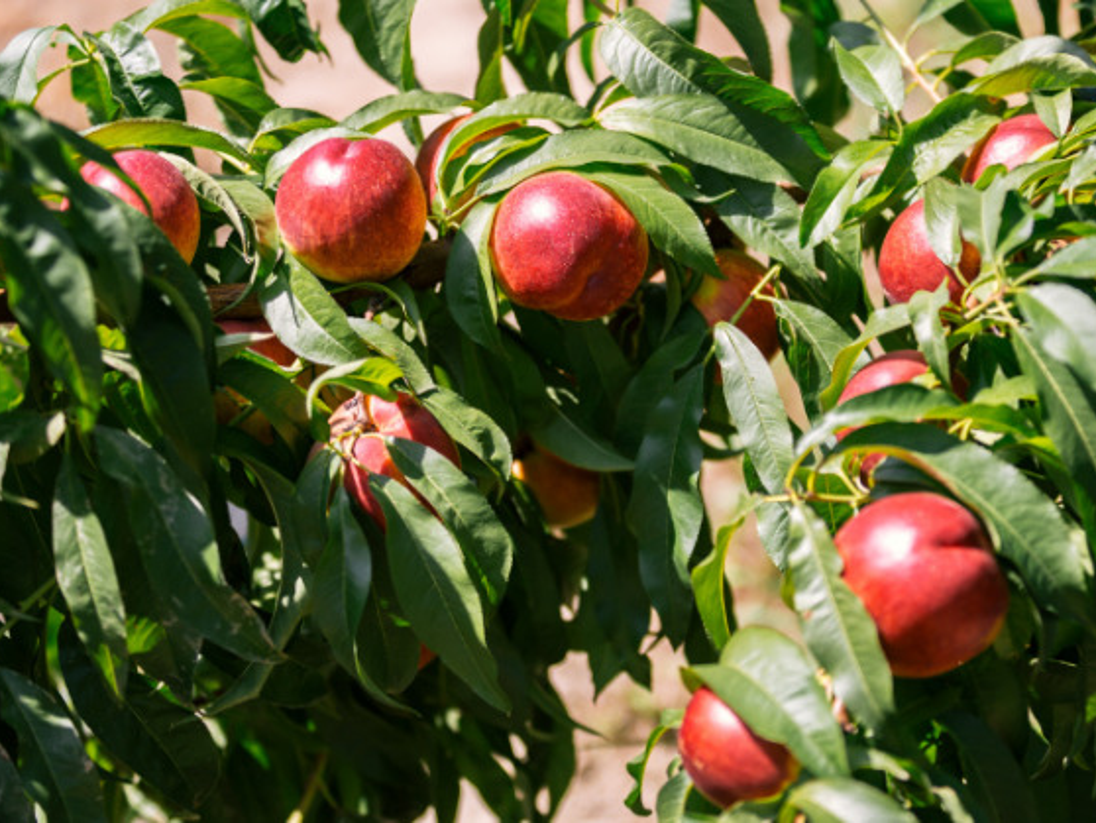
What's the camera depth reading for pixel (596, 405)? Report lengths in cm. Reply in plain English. The camera is 112.5 centimeters from pixel (596, 405).
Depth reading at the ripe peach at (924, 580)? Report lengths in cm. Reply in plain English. 83.8 centimeters or so.
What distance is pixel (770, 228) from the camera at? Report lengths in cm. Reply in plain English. Close to 104.9 centimeters.
